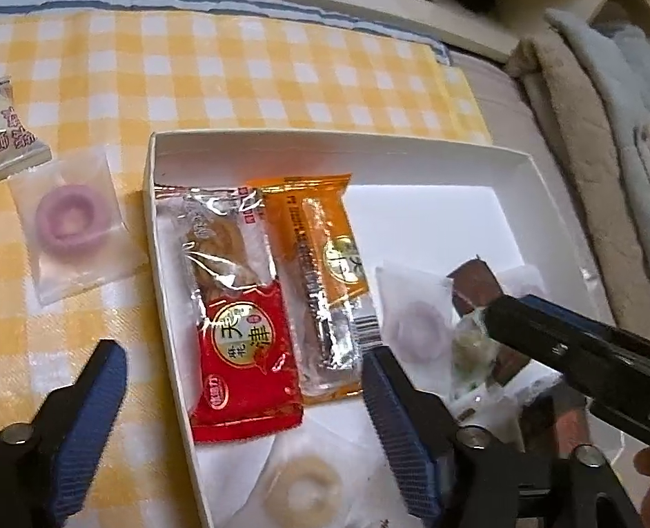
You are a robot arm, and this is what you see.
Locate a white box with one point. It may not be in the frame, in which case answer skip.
<335, 143>
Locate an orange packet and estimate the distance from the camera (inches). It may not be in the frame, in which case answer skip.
<321, 281>, 9.1in
